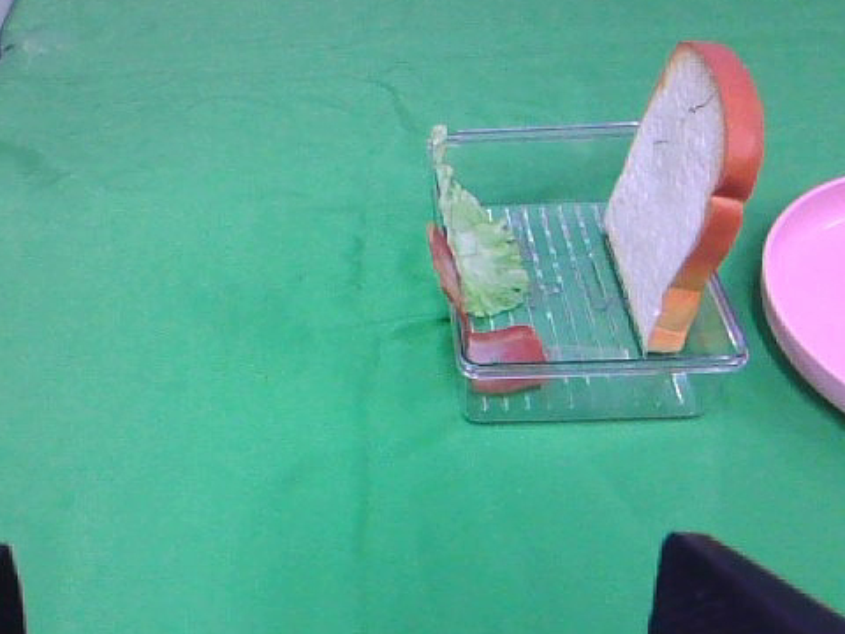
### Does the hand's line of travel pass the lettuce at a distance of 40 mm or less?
no

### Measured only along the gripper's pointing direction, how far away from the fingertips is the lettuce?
407 mm

